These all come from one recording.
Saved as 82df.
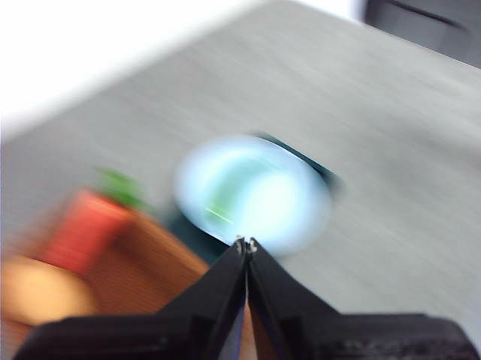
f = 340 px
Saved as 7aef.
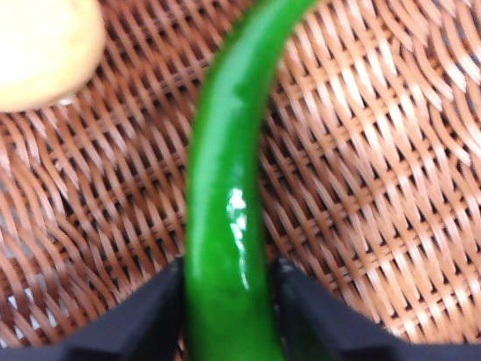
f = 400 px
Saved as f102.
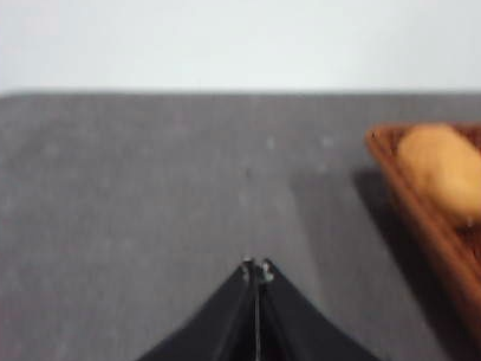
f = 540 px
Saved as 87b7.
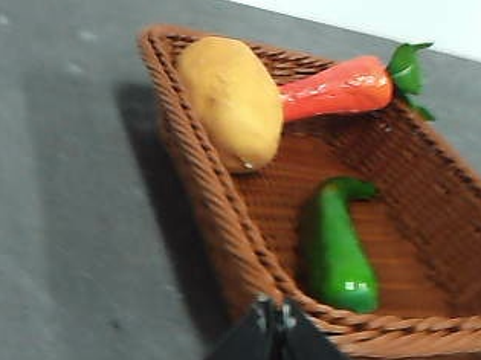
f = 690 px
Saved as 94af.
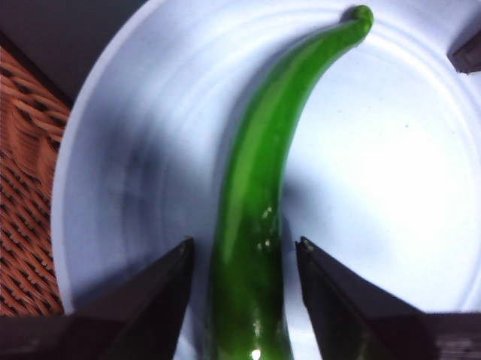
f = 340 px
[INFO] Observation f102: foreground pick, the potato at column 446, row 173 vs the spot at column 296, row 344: spot at column 296, row 344
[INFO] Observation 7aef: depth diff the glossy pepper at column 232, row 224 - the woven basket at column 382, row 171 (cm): -3.7
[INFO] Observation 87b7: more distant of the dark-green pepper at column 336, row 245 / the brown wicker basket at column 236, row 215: dark-green pepper
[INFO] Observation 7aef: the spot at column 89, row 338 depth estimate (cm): 8.0
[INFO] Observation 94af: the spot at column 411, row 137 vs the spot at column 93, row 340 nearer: spot at column 93, row 340
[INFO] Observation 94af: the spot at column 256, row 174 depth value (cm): 11.6
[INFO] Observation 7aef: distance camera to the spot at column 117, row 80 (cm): 14.7
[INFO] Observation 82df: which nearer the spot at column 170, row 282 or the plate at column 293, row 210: spot at column 170, row 282
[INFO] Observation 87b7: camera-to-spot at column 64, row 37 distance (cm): 54.7
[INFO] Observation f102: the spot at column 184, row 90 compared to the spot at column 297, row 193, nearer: spot at column 297, row 193
